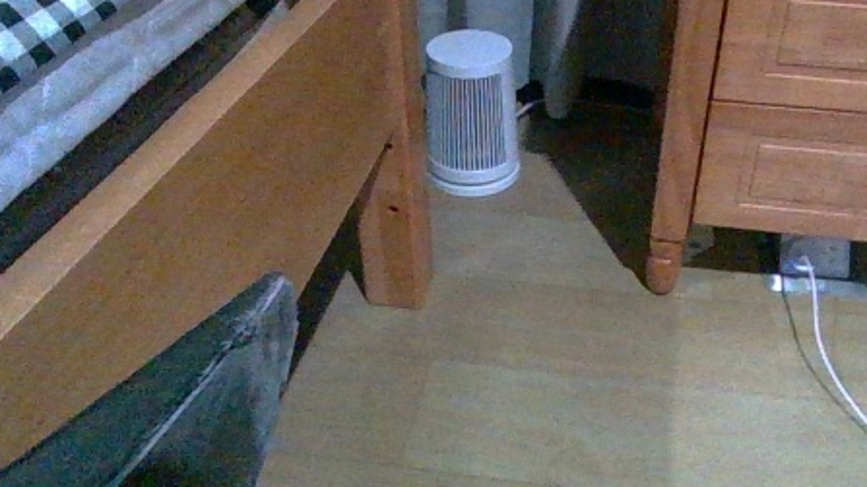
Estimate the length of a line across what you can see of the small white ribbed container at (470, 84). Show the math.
Real size ≈ 21.2 cm
Edges: (470, 29), (475, 194)
Size in pixels = √((475 - 470)² + (194 - 29)²) = 165 px
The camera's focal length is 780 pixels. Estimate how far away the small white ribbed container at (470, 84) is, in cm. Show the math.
Depth = focal length × real size / size in pixels = 780 × 21.2 / 165 = 100.2 cm
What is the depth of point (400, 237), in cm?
76.8
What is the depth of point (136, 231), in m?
0.31
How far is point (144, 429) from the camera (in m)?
0.07
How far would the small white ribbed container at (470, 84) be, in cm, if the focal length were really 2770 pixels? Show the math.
Depth = focal length × real size / size in pixels = 2770 × 21.2 / 165 = 355.9 cm
